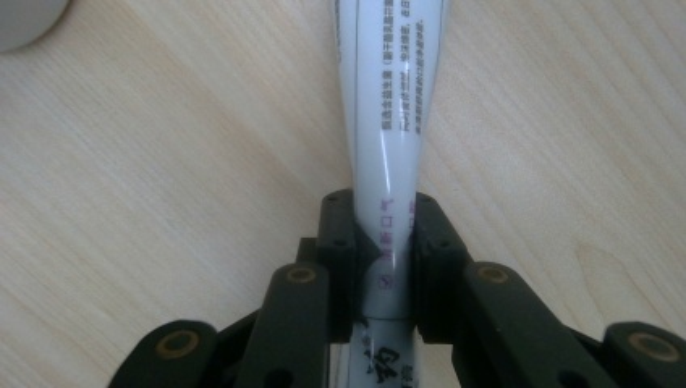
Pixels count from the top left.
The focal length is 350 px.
> What is the distance between the camera and the white printed plastic tube at (x=389, y=105)? Measure in inches. Round it. Number only.
3
> What is the distance between the camera and point (x=293, y=191)? Measure in inches. Round it. Number only.
5
> What is the distance between the camera and point (x=91, y=172)? Measure in inches. Round it. Number only.
5
> What is the distance between the camera and point (x=293, y=207)? Measure in inches. Round it. Number only.
5
> What is the distance between the camera and point (x=130, y=156)? Measure in inches. Round it. Number only.
5
> What is the distance between the camera and point (x=199, y=214)? Measure in inches. Round it. Number only.
5
> Next: point (x=426, y=215) or point (x=70, y=350), which is closer to the camera?
point (x=426, y=215)
